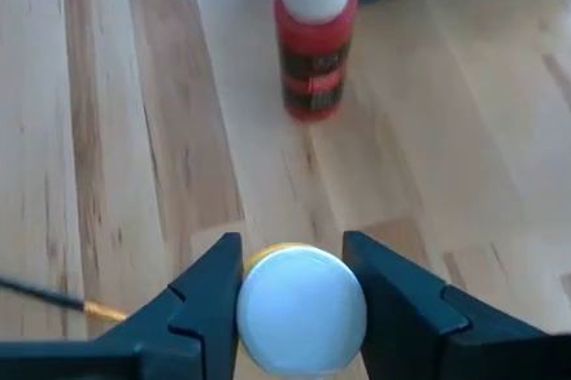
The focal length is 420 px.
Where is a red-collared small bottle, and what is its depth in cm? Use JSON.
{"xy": [315, 4], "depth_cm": 15.2}
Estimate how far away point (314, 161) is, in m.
0.224
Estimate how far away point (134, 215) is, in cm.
22.4
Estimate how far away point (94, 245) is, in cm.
22.0
